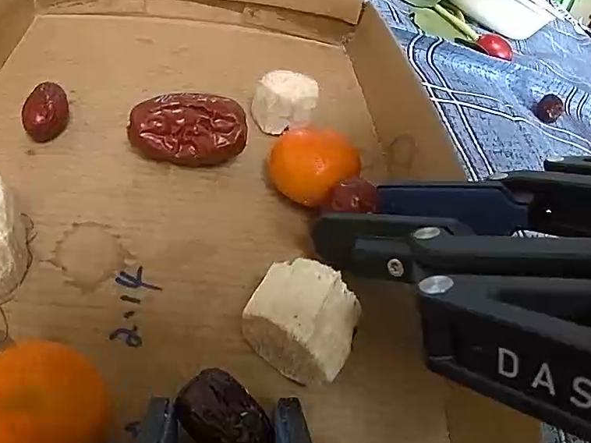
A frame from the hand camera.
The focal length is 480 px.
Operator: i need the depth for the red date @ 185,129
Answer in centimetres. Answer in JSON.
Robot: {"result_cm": 16.7}
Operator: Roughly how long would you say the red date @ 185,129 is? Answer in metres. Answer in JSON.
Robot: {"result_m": 0.044}
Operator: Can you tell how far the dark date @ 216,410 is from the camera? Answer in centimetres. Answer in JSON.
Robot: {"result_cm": 11.5}
